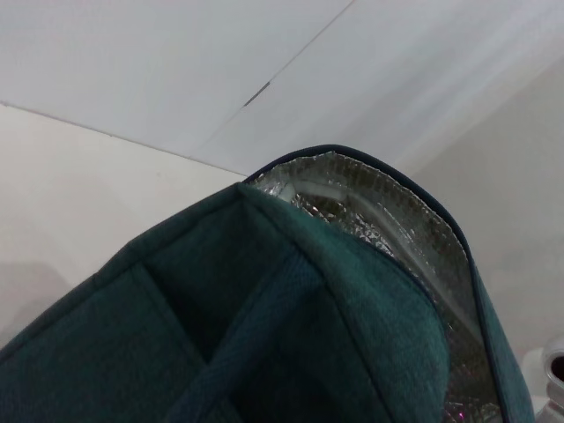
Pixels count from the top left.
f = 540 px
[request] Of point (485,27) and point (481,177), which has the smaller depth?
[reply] Point (485,27).
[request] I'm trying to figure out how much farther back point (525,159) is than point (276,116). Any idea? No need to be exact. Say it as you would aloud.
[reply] Ninety-one centimetres.
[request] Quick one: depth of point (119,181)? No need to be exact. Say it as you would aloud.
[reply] Fifty-one centimetres.
